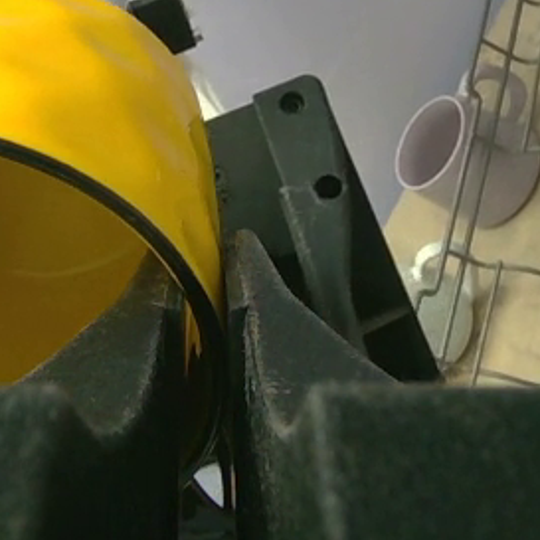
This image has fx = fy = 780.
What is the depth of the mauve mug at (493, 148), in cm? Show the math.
Real size ≈ 11.7 cm
Endpoints: (419, 110), (538, 172)
Apparent size = √((538 − 419)² + (172 − 110)²) = 134 px
Depth = focal length × real size ÷ apparent size = 780 × 11.7 ÷ 134 = 68.1 cm
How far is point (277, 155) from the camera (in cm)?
22.5
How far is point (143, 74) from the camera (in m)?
0.140
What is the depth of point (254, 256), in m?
0.125
